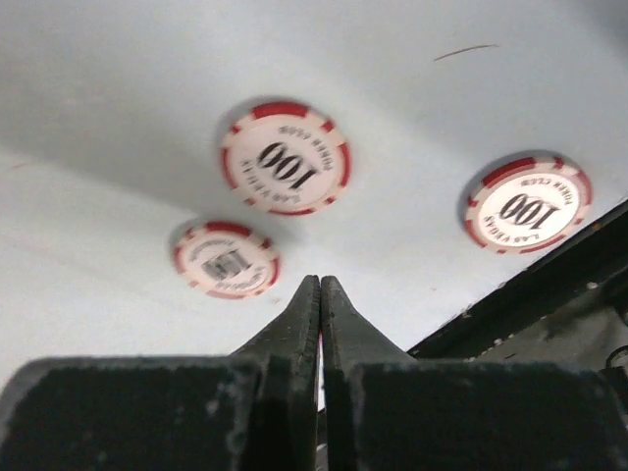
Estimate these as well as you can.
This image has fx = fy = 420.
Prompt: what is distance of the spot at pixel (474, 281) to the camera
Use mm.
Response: 166

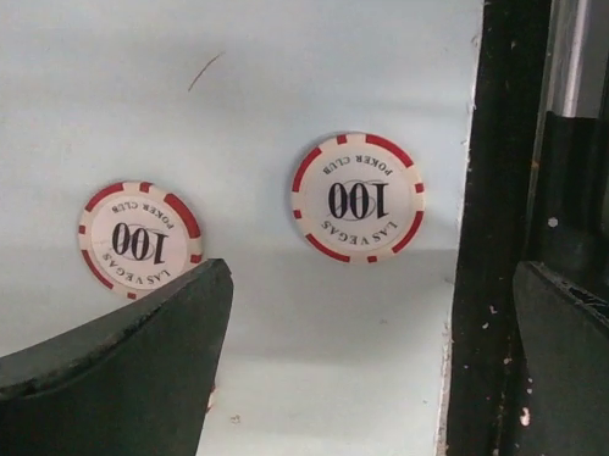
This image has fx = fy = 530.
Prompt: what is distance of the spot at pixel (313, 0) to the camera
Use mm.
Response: 144

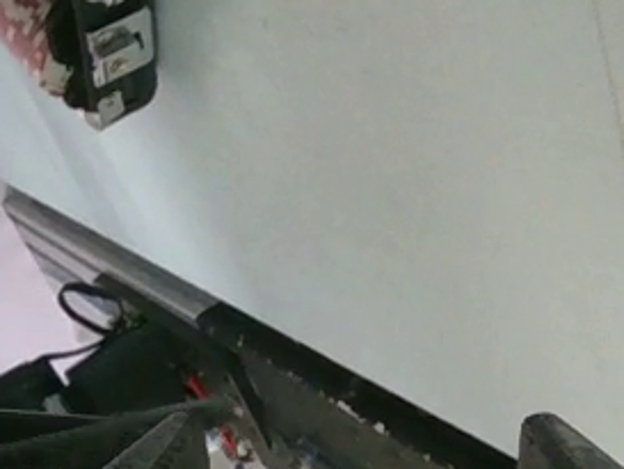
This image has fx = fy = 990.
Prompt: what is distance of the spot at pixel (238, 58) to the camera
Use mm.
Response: 340

